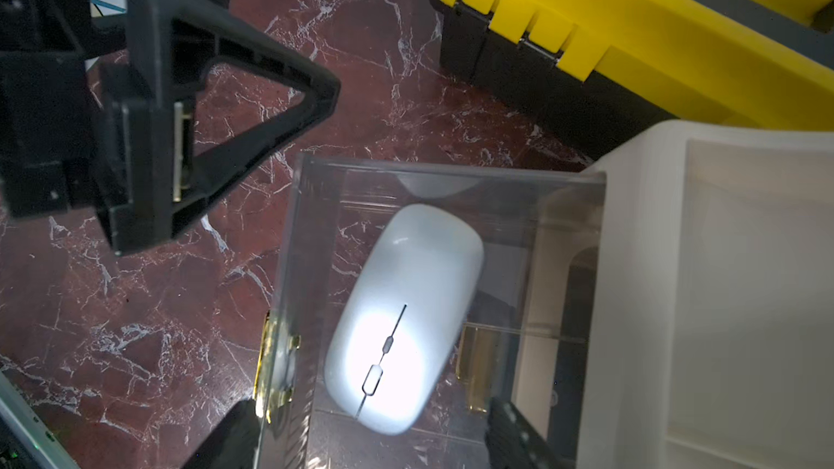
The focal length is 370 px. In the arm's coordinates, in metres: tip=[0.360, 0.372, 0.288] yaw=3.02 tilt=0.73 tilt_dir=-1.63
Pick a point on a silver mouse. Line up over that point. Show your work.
Silver mouse: at (407, 318)
Going straight down, the gripper lands at: (381, 370)
Offset right in the image ~ 0.012 m
Offset up in the image ~ 0.023 m
Image right, in the arm's axes = (cos(yaw), sin(yaw)) = (cos(3.02), sin(3.02)) = (-0.993, 0.121)
Image up, in the arm's axes = (-sin(yaw), cos(yaw)) = (-0.121, -0.993)
Move = offset right * image right + offset up * image up = 0.012 * (-0.993, 0.121) + 0.023 * (-0.121, -0.993) = (-0.015, -0.021) m
Target = tip + move = (0.360, 0.372) + (-0.015, -0.021) = (0.345, 0.351) m
Length of the move = sqrt((-0.015)**2 + (-0.021)**2) = 0.026 m
Lined up before moving (within 0.02 m)? 0.026 >= 0.02, so no
